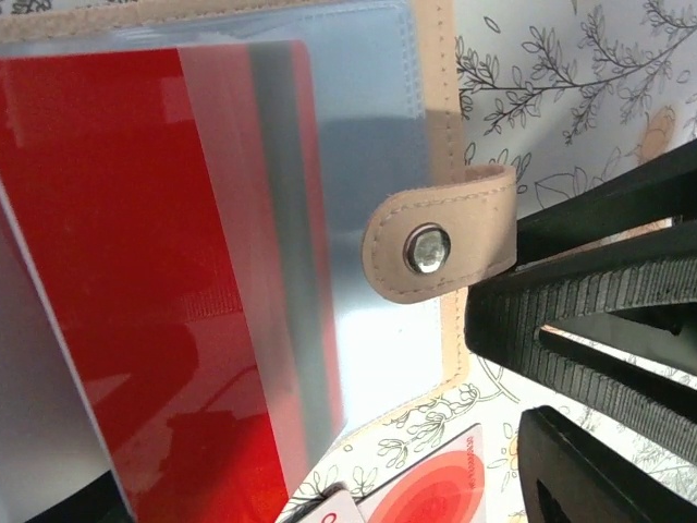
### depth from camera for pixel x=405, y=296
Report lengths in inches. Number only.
3.4

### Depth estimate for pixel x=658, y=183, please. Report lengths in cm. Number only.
10.8

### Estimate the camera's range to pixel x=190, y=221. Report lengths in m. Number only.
0.066

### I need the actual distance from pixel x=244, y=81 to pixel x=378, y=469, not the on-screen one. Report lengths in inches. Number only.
4.5

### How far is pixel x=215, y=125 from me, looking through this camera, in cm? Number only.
6.6

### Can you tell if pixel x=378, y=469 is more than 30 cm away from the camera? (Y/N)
N

